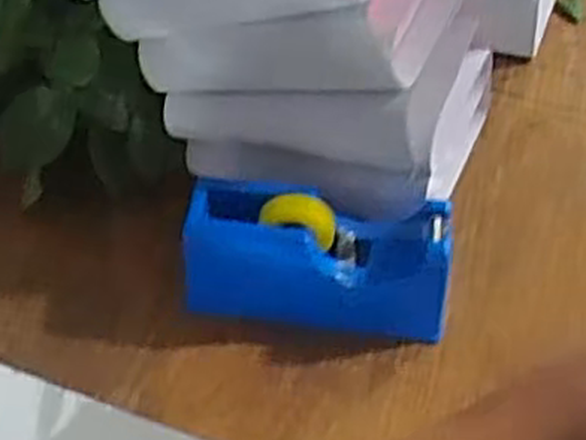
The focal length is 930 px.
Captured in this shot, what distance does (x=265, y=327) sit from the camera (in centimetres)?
71.1

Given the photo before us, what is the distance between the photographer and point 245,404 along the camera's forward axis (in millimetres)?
678

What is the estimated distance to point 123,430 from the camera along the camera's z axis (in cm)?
65.8

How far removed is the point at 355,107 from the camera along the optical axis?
68.2cm

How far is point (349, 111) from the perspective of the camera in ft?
2.258

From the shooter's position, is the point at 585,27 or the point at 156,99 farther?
the point at 585,27

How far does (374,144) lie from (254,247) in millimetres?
121

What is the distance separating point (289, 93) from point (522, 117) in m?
0.269

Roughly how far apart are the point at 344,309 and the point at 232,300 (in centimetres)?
8.5

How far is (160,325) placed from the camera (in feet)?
2.348

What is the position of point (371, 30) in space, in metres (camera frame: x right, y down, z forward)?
(0.052, -0.128, 0.622)

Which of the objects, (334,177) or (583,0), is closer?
(334,177)

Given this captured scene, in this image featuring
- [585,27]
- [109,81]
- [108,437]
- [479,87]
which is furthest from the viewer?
[585,27]

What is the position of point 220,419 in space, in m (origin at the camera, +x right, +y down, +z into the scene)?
(-0.053, 0.142, 0.670)

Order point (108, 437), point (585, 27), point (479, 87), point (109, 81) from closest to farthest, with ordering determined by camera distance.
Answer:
point (108, 437) < point (109, 81) < point (479, 87) < point (585, 27)

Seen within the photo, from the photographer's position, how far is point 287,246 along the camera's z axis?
0.675 metres

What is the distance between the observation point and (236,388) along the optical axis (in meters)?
0.686

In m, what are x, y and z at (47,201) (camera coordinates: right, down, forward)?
(-0.206, -0.016, 0.762)

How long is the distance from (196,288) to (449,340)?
0.193 metres

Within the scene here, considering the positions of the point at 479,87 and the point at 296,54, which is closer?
the point at 296,54

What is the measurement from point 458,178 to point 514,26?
0.568 feet

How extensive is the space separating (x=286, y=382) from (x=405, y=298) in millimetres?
107

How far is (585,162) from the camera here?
82.6 cm
